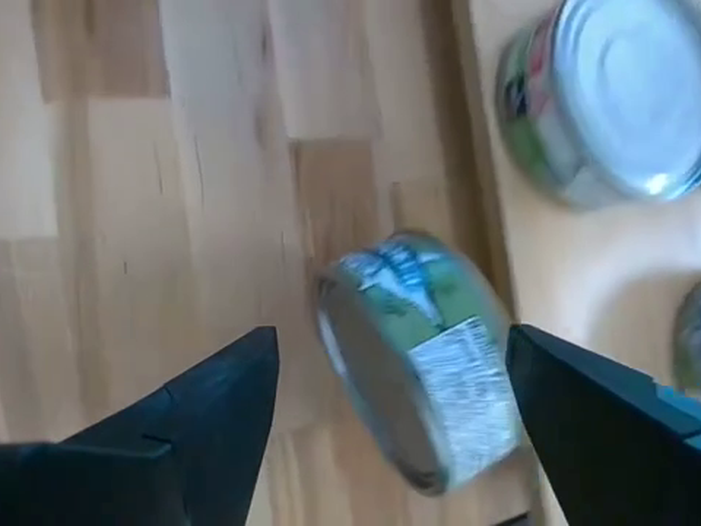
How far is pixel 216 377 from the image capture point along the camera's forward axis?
78mm

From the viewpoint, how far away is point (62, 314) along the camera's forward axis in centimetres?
16.8

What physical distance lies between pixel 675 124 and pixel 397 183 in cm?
11.1

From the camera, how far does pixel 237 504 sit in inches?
3.15

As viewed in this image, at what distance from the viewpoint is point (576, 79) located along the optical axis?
0.160 meters

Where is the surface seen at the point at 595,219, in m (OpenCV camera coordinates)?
(0.105, -0.018, 0.201)

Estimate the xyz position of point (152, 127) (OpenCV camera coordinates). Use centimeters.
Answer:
(-7.7, -5.2, 18.3)

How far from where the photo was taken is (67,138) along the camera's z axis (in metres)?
0.172

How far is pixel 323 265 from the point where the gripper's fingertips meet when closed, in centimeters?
9.9

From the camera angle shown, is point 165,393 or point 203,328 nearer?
point 165,393

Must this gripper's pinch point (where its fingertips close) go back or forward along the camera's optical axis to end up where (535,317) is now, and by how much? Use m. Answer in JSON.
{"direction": "forward", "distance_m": 0.078}

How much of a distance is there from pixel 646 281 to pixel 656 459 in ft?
0.578

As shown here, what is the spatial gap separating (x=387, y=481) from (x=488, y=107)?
163 millimetres

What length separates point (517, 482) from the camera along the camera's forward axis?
23.1 centimetres

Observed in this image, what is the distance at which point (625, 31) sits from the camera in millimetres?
170

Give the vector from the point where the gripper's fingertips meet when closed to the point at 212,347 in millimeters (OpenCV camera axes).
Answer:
(-66, 14, 77)

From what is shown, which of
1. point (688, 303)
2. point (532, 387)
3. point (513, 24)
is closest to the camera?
point (532, 387)

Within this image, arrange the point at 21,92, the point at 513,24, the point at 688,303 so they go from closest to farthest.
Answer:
1. the point at 21,92
2. the point at 513,24
3. the point at 688,303

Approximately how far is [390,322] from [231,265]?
0.083m

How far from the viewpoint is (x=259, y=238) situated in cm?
19.5

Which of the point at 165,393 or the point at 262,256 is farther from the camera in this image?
the point at 262,256

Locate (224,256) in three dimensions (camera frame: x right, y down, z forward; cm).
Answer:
(-5.0, -0.3, 18.9)

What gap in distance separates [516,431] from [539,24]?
0.468 feet

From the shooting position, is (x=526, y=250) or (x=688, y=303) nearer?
(x=526, y=250)

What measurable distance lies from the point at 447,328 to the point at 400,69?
14.1cm

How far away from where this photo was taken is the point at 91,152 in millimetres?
175

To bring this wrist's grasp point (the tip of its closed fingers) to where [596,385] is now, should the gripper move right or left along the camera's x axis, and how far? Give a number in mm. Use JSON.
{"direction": "right", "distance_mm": 27}
